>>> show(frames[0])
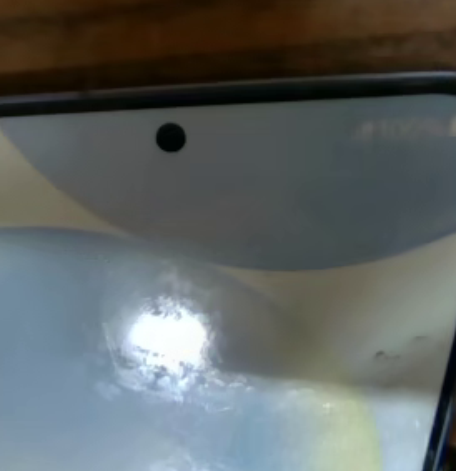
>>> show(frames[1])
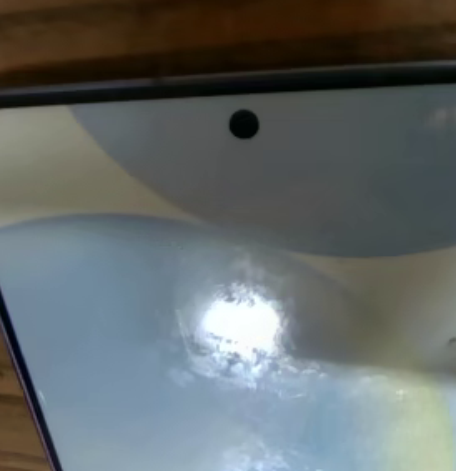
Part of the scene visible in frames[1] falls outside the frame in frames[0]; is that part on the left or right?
Left

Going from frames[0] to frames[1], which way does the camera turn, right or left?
Left

